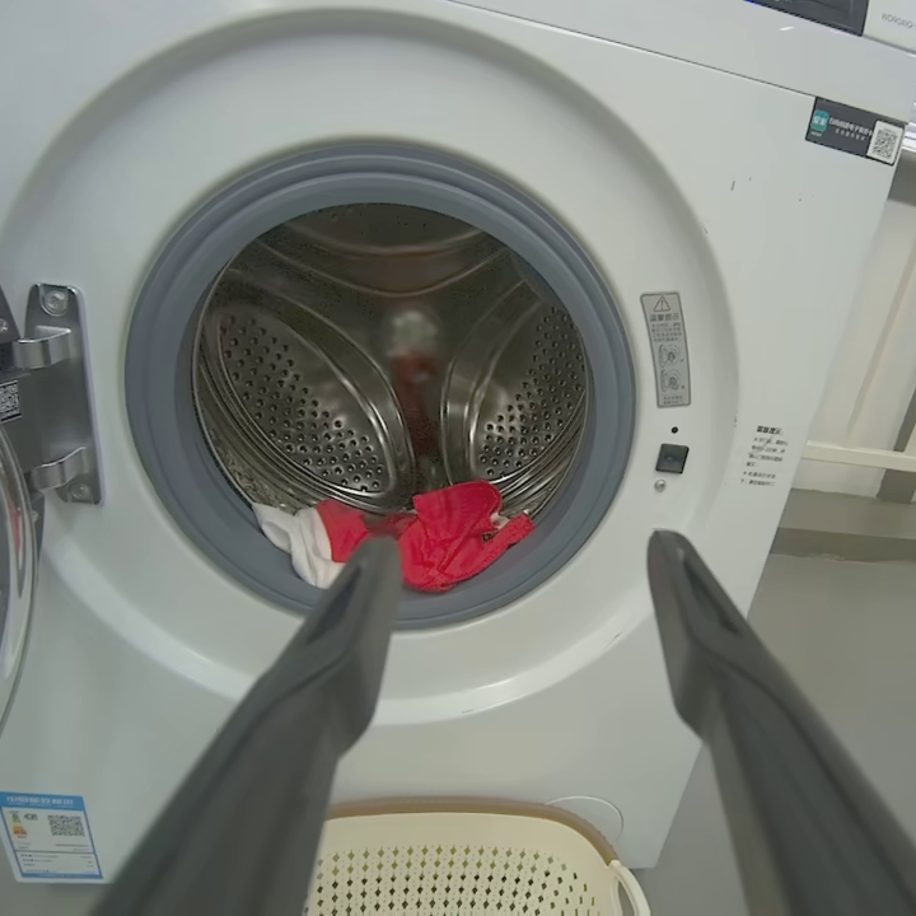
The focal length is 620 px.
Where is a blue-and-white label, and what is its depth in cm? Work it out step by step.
Pixel: (42, 818)
Edges: (5, 836), (92, 836)
Size in the image = 92 - 5 = 87 px
Real size ~ 7.1 cm
Depth = focal length * real size / size in the image = 620 * 7.1 / 87 = 50.6 cm
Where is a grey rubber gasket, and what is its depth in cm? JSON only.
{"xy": [331, 176], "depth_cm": 35.5}
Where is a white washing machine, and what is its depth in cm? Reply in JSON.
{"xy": [540, 192], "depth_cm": 37.6}
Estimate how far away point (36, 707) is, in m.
0.44
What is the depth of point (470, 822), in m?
0.54
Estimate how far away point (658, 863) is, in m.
0.67
